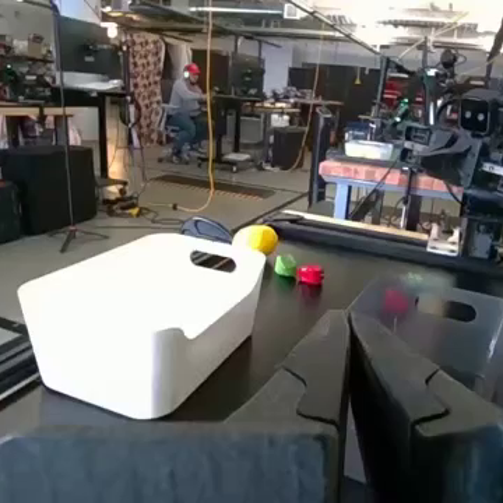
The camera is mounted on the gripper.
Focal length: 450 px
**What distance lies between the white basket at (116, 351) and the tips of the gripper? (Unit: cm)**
25.9 cm

